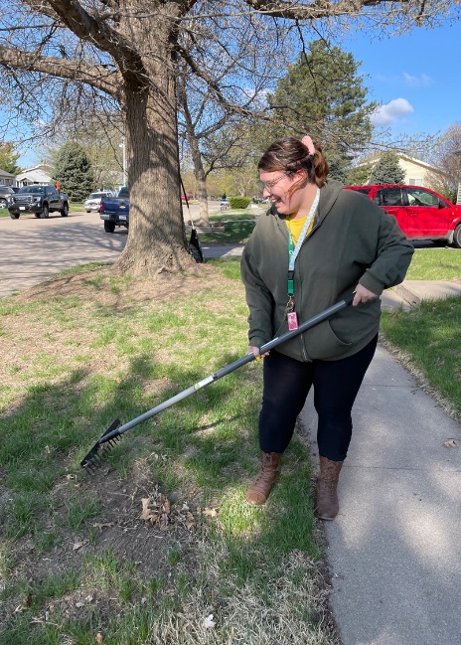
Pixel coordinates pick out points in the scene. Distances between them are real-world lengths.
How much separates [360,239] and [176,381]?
8.33 feet

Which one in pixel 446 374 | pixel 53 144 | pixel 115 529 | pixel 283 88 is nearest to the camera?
pixel 115 529

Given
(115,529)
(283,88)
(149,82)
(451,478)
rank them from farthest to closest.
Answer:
(283,88) > (149,82) > (451,478) > (115,529)

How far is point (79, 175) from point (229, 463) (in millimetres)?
54231

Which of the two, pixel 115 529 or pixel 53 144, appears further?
pixel 53 144

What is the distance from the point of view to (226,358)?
4.86m

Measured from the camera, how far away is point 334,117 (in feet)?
36.5

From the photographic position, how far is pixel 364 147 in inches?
357

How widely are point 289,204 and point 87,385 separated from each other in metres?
2.73

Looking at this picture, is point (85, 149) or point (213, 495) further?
point (85, 149)

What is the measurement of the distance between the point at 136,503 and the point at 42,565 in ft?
1.86

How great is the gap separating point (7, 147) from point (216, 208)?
50720 millimetres

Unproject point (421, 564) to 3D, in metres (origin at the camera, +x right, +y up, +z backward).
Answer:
(0.87, -1.10, -2.24)

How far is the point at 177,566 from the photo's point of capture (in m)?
2.21

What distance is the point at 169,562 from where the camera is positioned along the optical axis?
7.32 ft

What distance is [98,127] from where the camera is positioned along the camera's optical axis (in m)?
9.39

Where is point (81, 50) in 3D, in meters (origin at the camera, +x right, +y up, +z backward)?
(-1.93, 3.54, -6.44)

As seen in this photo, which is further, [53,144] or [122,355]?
[53,144]

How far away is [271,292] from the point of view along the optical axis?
7.97 ft

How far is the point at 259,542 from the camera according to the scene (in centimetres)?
235

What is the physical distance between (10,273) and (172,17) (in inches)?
245

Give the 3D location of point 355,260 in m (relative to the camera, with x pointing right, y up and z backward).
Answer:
(0.56, 0.28, -2.21)

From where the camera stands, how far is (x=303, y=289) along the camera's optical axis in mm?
2272
